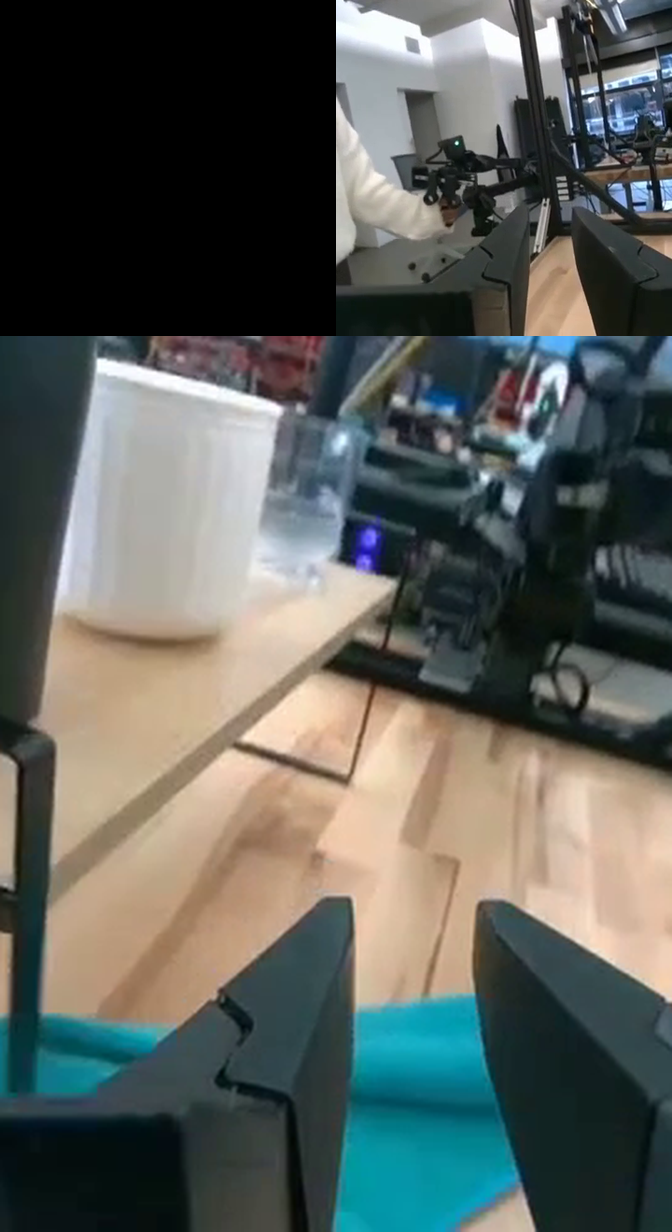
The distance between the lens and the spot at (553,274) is 0.61 meters.
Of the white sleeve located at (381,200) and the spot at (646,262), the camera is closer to the spot at (646,262).
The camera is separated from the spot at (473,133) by 5.14 meters.
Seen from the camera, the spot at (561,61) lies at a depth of 4.73 meters.
